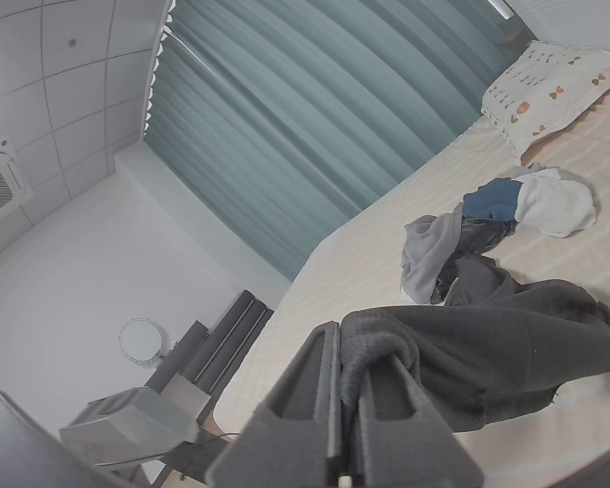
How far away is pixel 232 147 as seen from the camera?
2.294 metres

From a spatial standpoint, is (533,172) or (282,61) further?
(282,61)

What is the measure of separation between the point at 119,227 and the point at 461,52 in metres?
3.792

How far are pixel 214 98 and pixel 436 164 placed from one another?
198.8 cm

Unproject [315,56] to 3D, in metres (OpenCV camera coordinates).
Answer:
(0.043, -1.247, 1.394)

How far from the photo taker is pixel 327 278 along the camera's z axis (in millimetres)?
1313

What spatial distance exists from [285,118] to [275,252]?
66.26 inches

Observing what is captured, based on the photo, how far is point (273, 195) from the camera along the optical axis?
2468 mm

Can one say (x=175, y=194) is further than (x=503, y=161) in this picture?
Yes

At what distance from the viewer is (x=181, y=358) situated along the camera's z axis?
95.01 inches

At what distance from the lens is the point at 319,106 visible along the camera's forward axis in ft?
5.377

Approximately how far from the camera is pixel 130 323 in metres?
2.544

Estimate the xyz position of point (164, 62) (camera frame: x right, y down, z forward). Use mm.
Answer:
(-1511, -1746, 1975)

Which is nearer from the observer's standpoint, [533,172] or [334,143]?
[533,172]

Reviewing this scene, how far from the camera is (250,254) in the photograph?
127.98 inches

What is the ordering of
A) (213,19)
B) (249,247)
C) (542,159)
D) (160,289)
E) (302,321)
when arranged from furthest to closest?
(249,247)
(160,289)
(213,19)
(302,321)
(542,159)

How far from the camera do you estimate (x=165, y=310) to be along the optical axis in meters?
2.777

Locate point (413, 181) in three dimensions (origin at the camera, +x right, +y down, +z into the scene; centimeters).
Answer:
(58.1, -32.4, 123.9)

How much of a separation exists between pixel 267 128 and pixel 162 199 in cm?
178.9

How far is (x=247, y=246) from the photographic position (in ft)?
10.735

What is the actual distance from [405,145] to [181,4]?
2.310 metres

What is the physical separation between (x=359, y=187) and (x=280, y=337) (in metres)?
1.275

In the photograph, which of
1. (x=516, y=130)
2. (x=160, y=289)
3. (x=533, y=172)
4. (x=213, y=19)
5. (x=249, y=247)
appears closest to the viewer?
(x=533, y=172)
